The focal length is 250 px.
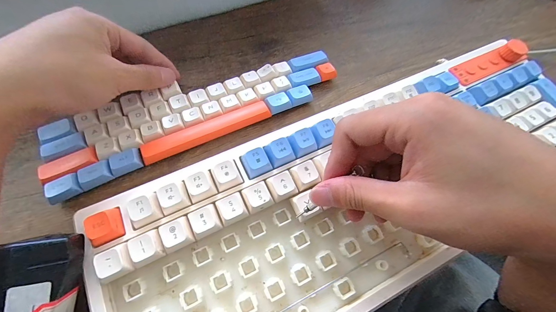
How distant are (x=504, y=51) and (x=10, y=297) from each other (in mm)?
397

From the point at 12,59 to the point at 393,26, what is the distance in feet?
1.14

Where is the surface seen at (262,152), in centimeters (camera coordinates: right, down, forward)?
(-1.1, -0.2, 17.4)

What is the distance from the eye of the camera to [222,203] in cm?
16.1

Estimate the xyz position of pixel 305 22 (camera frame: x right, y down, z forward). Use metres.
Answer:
(0.033, -0.162, 0.300)

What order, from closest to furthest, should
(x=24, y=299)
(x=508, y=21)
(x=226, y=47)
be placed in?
(x=24, y=299) → (x=226, y=47) → (x=508, y=21)

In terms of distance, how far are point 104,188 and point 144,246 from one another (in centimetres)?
8.0

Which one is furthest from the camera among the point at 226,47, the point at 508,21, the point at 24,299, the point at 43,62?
the point at 508,21

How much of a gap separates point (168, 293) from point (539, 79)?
0.35 m

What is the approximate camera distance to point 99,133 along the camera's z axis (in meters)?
0.21

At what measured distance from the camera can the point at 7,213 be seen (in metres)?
0.18

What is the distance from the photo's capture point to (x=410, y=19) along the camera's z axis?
12.30 inches

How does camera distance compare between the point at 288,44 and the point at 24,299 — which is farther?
the point at 288,44

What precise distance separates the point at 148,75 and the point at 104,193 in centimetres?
10.2

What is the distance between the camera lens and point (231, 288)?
0.16m

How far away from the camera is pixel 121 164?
0.20 m

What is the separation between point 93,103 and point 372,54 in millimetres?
273

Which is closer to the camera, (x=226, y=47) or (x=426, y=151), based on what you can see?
(x=426, y=151)

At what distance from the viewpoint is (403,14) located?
1.032 feet

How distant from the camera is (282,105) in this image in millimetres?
230

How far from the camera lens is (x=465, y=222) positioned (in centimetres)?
10.3

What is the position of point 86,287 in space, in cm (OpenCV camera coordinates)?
(-11.2, 7.7, 14.5)
